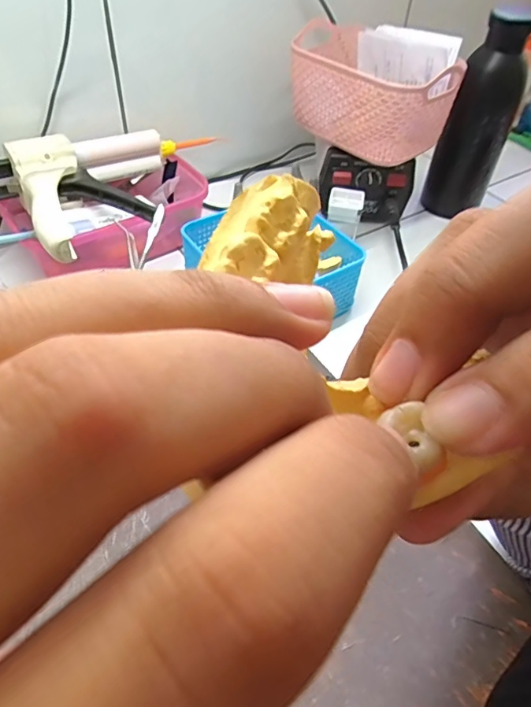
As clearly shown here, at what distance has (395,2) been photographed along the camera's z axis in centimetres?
64.4

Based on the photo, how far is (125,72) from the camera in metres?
0.68

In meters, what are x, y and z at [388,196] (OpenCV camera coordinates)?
(0.137, -0.176, 0.575)

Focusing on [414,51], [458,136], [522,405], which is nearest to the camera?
[522,405]

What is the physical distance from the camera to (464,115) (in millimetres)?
542

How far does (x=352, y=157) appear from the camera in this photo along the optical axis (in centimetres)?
54.4

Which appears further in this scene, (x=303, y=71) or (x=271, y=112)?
(x=271, y=112)

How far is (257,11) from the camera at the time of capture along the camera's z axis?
584 millimetres

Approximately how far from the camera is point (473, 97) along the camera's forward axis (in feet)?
1.73

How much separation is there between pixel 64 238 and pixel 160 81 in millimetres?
384

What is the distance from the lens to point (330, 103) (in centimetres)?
51.3

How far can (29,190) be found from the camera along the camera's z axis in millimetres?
450

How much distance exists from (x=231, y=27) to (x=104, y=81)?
0.20 meters

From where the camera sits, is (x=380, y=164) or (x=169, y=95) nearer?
(x=380, y=164)

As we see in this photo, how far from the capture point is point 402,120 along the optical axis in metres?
0.48

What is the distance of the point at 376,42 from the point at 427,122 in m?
0.10

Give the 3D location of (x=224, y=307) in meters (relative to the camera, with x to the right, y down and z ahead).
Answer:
(-0.005, -0.006, 0.065)

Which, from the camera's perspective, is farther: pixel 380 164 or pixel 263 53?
pixel 263 53

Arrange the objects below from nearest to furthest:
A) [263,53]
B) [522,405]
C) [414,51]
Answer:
[522,405]
[414,51]
[263,53]

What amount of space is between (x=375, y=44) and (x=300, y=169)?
0.487 ft

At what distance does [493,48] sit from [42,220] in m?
0.45

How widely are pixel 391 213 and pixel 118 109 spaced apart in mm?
307

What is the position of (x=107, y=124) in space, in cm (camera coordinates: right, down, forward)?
(-16.2, -23.4, 52.6)
